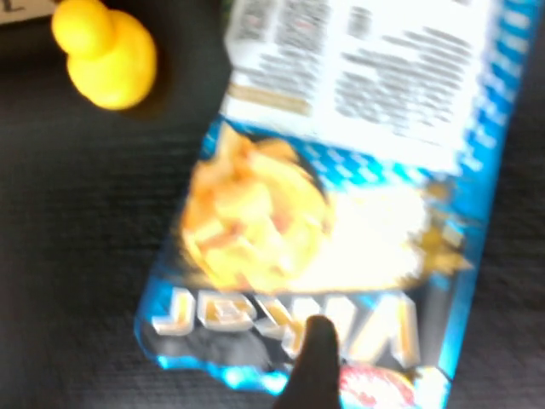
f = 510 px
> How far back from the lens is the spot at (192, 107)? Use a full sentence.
Measured from the camera, the spot at (192, 107) is 0.271 meters away.
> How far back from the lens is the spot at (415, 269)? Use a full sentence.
Measured from the camera, the spot at (415, 269) is 0.221 meters away.
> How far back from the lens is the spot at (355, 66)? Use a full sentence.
Measured from the camera, the spot at (355, 66) is 0.207 meters away.
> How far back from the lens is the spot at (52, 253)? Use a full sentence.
Measured from the camera, the spot at (52, 253) is 0.286 meters away.
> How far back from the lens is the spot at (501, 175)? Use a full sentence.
Measured from the camera, the spot at (501, 175) is 0.235 meters away.
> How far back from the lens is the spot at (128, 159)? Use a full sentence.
Measured from the camera, the spot at (128, 159) is 0.278 meters away.
